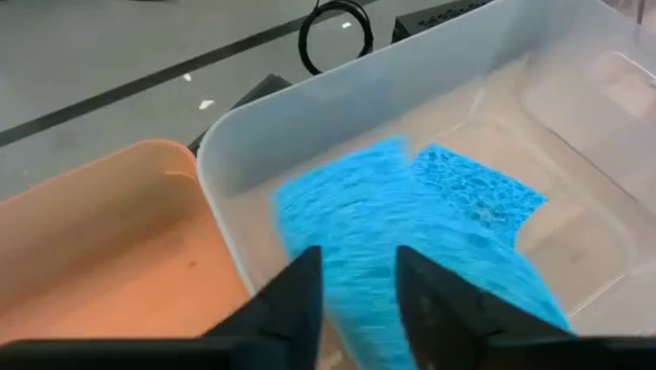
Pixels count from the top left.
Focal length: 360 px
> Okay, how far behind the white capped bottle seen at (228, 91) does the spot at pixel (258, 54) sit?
No white capped bottle visible
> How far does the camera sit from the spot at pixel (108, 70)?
1.473 metres
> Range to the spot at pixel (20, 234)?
0.141 metres
